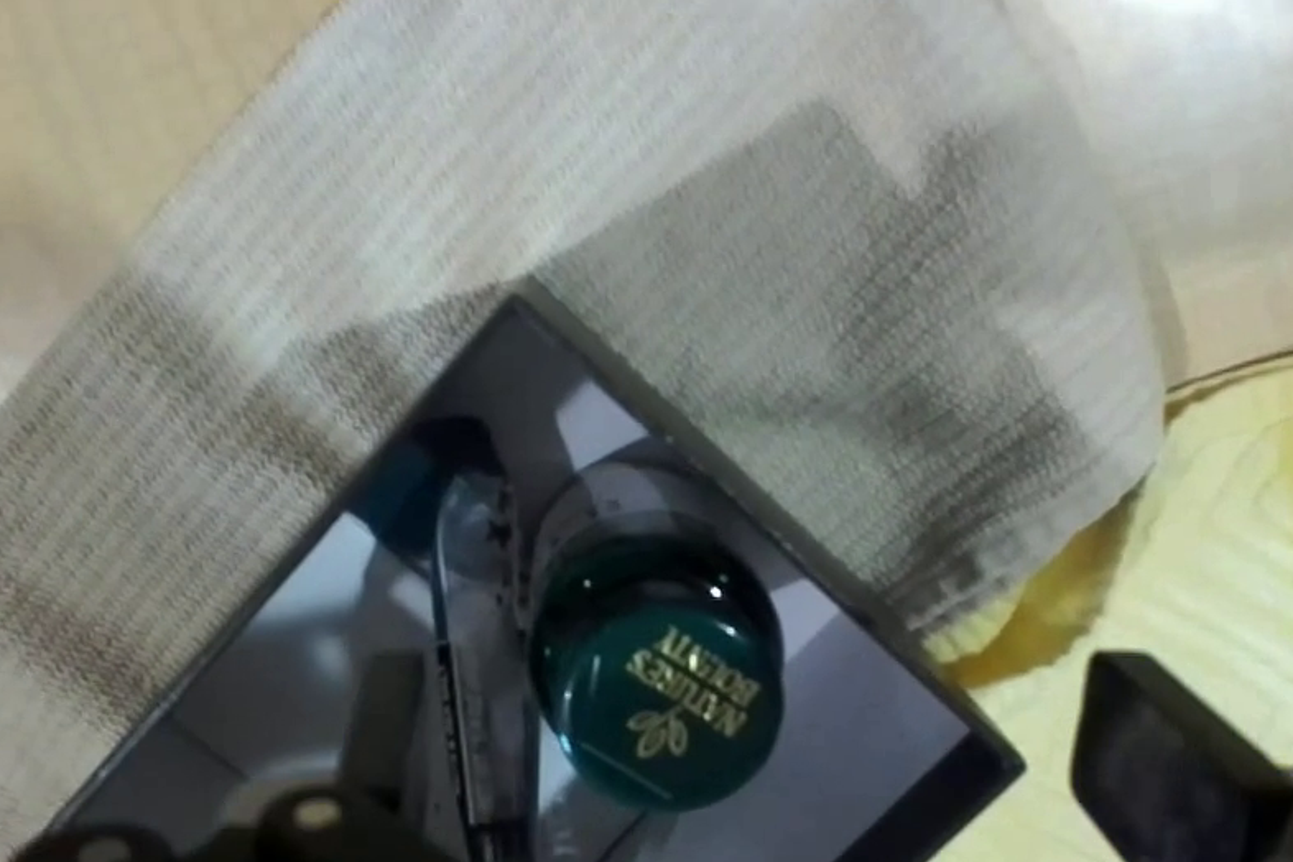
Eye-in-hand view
<question>Find the true width of the dark green cap. Report lengths in centimetres. Roughly is fine. Digits only.</question>
<answer>4</answer>
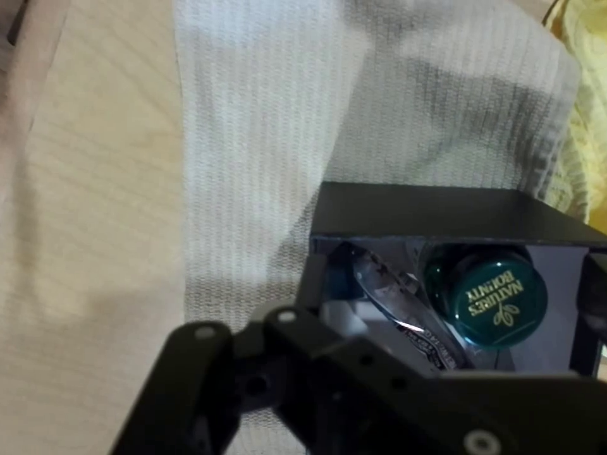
<question>Find the true width of the bottle seen at (484, 283). Report lengths in centimetres. Roughly is fine. Digits only.</question>
<answer>5</answer>
